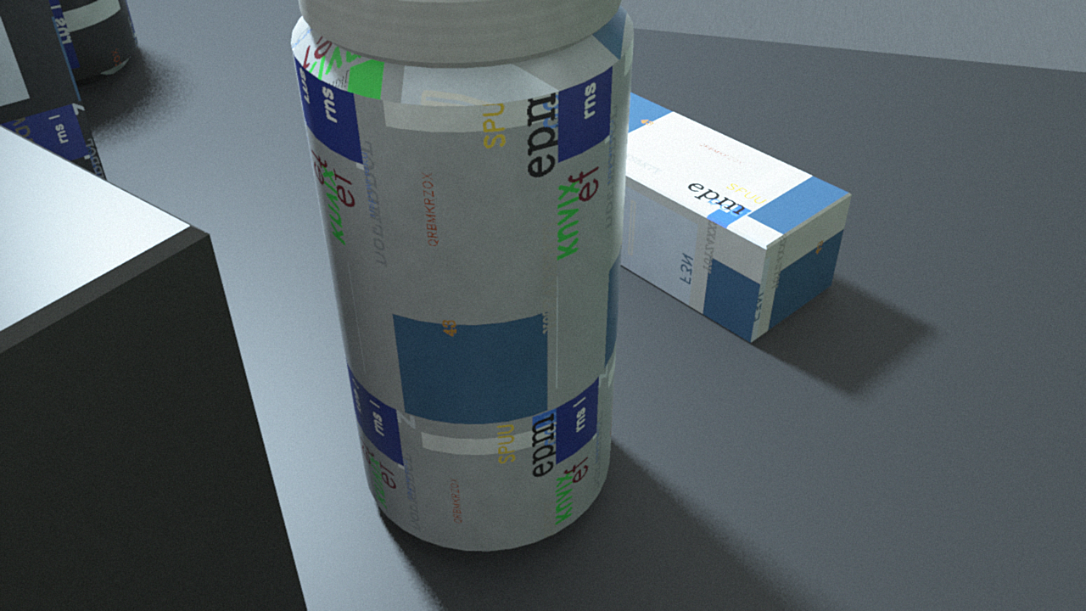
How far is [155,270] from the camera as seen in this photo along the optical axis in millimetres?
162

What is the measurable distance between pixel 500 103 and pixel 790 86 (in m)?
0.332

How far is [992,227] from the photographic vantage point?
382 millimetres

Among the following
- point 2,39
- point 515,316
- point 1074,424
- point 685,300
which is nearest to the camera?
point 515,316

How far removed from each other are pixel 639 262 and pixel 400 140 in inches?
7.20

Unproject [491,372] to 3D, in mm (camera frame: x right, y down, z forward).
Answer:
(-11, 15, 218)

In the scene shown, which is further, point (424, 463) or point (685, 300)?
point (685, 300)

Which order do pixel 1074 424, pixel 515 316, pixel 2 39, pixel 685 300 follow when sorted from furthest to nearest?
pixel 685 300
pixel 1074 424
pixel 2 39
pixel 515 316

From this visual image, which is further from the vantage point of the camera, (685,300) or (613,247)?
(685,300)

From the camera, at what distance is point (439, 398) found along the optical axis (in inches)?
8.80

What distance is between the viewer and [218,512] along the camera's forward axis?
0.647 feet

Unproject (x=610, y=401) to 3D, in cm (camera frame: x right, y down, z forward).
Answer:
(1.8, 2.5, 25.8)

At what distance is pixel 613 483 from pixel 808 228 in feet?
0.348

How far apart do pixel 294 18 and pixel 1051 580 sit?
1.495 feet

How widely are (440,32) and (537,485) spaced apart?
0.120m

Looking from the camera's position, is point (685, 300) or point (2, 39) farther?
point (685, 300)

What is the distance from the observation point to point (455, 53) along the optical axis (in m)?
0.174

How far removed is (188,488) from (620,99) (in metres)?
0.113

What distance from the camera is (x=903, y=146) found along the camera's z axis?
17.00 inches

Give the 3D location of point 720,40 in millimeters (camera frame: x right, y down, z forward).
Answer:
(93, -139, 519)

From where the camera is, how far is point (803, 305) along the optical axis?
0.344 metres

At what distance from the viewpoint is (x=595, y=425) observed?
0.250m

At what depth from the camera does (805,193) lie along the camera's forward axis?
329 mm
